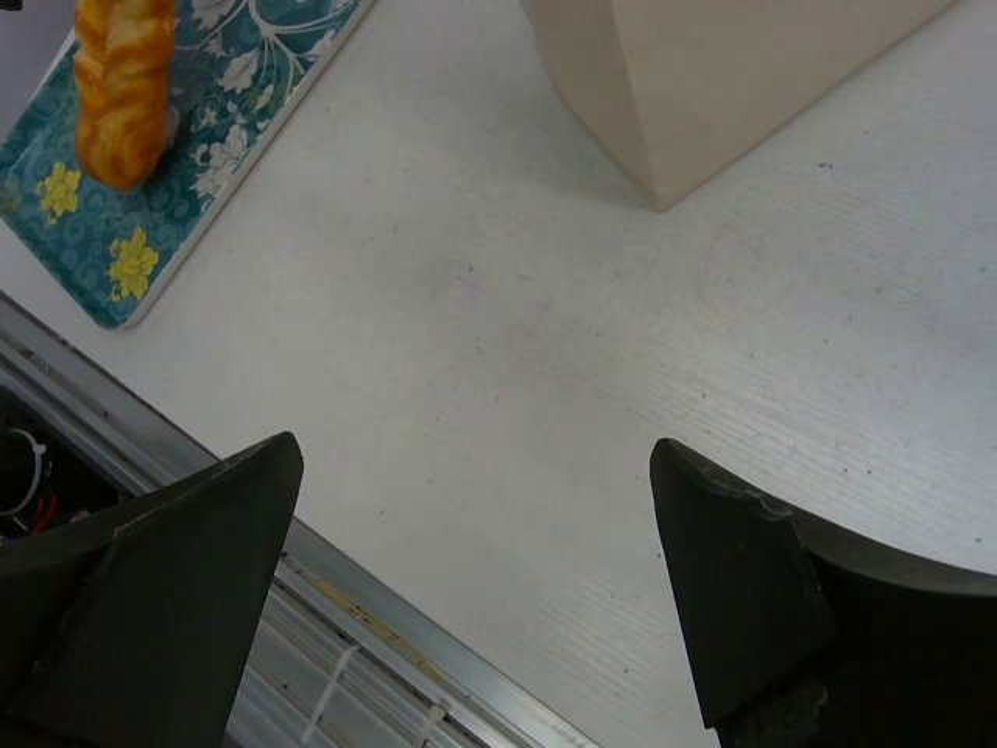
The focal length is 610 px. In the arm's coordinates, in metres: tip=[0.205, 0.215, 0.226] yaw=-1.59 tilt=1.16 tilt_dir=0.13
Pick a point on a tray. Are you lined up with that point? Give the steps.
Tray: at (236, 156)
Going straight down, the gripper lands at: (610, 502)
Error right in the picture ≈ -0.281 m
Error up in the picture ≈ 0.270 m
Picture right, in the arm's axes = (cos(yaw), sin(yaw)) = (cos(-1.59), sin(-1.59)) = (-0.019, -1.000)
Picture up, in the arm's axes = (-sin(yaw), cos(yaw)) = (1.000, -0.019)
Move = error right × picture right + error up × picture up = -0.281 × (-0.019, -1.000) + 0.270 × (1.000, -0.019) = (0.275, 0.276) m
New position = tip + move = (0.205, 0.215) + (0.275, 0.276) = (0.480, 0.491) m
Length of the move = √(0.275² + 0.276²) = 0.390 m
Lined up (within 0.02 m)? 0.390 ≥ 0.02, so no
